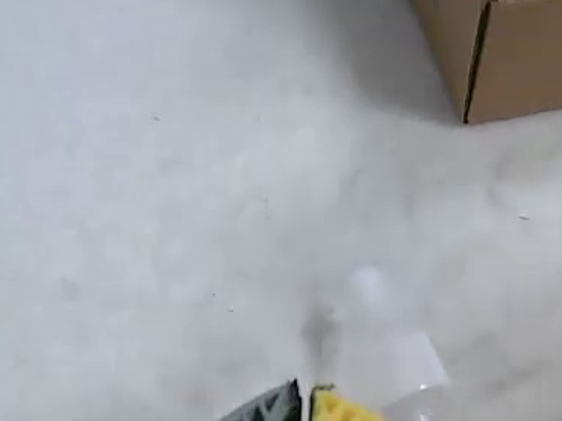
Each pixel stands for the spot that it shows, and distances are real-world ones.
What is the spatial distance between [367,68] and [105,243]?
0.106 m

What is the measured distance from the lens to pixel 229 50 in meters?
0.253

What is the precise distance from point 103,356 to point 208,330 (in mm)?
29

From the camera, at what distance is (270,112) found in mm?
235

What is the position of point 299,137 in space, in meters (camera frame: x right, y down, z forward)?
(0.006, -0.024, 0.228)

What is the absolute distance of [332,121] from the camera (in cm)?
23.0

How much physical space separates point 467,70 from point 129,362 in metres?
0.128

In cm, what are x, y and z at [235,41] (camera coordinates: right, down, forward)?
(-1.6, -6.1, 25.5)

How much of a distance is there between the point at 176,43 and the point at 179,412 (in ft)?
0.448

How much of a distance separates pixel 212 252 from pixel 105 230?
0.113 ft

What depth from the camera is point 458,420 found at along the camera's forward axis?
6.73 inches

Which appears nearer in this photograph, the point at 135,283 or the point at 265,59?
the point at 135,283

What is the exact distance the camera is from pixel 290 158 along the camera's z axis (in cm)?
22.4

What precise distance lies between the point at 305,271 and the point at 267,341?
2.4 cm

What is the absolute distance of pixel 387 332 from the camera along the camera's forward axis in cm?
18.7

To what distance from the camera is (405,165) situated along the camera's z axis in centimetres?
21.7

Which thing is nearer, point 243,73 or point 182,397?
point 182,397

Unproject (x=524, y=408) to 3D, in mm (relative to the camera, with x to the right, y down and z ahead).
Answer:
(63, 51, 171)

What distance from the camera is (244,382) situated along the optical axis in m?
0.184

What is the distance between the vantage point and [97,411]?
0.604ft

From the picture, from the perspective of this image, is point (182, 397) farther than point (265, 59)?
No
